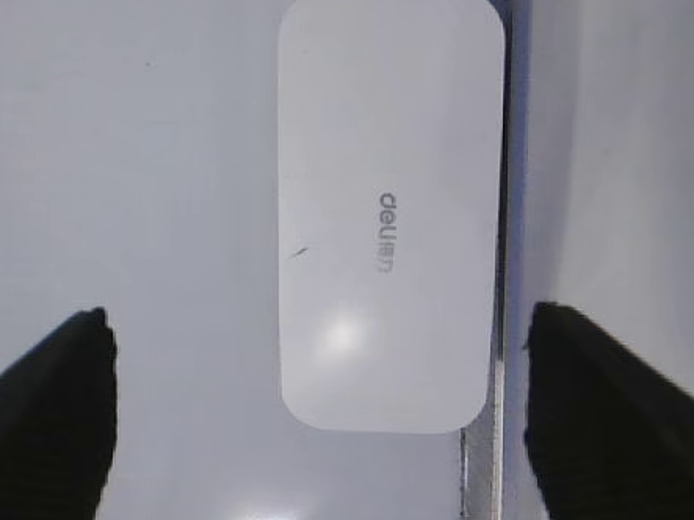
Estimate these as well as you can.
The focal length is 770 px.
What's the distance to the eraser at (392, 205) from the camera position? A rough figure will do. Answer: 0.21 metres
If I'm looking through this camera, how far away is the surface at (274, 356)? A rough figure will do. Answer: 0.26 metres
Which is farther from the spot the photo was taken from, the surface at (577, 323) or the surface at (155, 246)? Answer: the surface at (155, 246)
